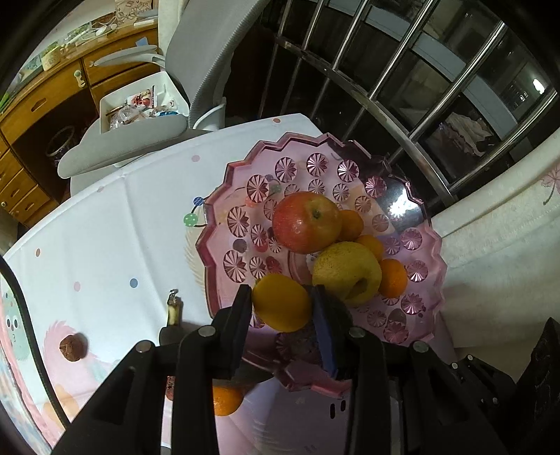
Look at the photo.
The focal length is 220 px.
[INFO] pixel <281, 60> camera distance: 46 cm.
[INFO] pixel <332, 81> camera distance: 38 cm.
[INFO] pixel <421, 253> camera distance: 23 cm.
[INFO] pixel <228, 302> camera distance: 15 cm.
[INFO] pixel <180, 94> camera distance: 45 cm.
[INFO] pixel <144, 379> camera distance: 5 cm.
